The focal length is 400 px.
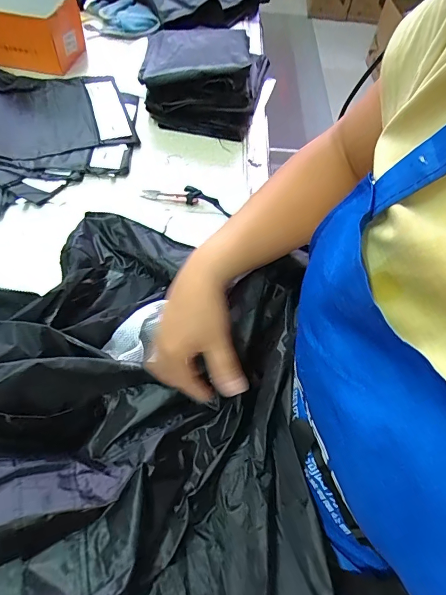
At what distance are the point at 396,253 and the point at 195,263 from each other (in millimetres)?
209

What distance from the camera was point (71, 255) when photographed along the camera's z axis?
56.2cm

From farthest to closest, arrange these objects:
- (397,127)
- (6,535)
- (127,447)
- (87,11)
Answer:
(87,11)
(127,447)
(6,535)
(397,127)

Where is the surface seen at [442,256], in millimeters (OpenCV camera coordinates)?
(104, -20, 187)

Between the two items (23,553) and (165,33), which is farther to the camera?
(165,33)

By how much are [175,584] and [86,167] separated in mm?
647

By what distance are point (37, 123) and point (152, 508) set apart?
2.546 ft

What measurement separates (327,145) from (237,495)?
1.162ft

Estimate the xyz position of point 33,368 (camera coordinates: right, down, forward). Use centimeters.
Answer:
(-19.6, 7.3, 40.9)

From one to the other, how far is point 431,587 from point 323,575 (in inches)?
7.40

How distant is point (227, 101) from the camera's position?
0.833 meters

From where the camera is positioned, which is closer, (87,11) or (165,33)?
(165,33)

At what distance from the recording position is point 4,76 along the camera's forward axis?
797mm

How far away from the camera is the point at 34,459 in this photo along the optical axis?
0.395m

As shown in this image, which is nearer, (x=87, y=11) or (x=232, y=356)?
(x=232, y=356)

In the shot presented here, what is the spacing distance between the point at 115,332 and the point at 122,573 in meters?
0.257

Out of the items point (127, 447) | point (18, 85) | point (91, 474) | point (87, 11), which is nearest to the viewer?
point (91, 474)

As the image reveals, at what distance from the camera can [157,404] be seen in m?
0.452

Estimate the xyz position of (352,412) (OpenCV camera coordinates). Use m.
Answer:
(0.073, 0.065, 0.223)

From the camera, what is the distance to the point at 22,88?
2.702 feet

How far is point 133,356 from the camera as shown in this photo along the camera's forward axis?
49.5cm

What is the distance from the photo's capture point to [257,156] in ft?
2.656

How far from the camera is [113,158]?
30.07 inches
